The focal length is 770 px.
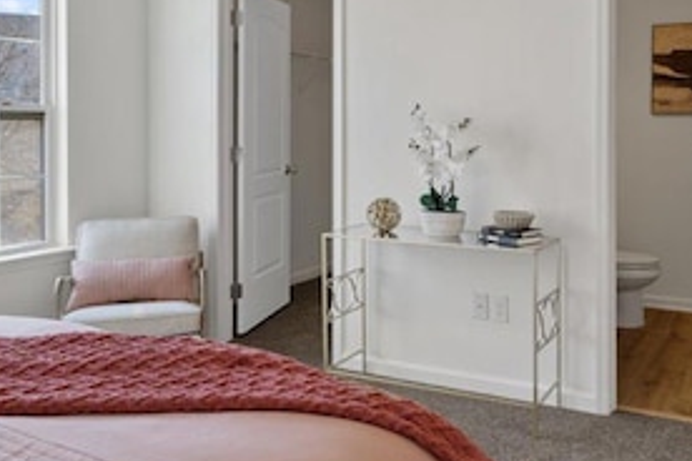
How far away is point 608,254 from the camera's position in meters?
3.16

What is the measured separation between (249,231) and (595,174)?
214 centimetres

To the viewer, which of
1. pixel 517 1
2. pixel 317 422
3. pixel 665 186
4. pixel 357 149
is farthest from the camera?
pixel 665 186

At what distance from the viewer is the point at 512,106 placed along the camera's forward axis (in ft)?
10.8

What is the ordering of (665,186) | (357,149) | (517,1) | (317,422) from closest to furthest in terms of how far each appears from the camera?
(317,422) → (517,1) → (357,149) → (665,186)

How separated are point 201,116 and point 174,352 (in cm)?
258

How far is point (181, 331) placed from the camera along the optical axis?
3.73 m

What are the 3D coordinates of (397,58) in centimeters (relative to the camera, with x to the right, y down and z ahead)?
(25, -82, 357)

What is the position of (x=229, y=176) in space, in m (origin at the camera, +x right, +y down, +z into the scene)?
(-0.63, -0.32, 4.38)

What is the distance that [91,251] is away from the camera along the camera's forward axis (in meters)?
4.03

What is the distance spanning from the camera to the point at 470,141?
3.41 meters

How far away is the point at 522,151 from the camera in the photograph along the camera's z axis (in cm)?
329

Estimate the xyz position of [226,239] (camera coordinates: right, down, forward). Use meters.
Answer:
(-0.64, 0.02, 4.41)

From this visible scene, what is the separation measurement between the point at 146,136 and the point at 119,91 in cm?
31

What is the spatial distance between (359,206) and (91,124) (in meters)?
1.55

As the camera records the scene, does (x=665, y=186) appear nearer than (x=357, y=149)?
No

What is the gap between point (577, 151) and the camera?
10.3 feet

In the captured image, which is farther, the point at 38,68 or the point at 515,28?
the point at 38,68

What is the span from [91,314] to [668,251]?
3407mm

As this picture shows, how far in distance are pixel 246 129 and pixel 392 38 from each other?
1.20 meters

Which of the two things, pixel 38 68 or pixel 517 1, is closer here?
pixel 517 1

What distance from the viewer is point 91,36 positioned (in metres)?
4.18

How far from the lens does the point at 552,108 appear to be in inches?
125
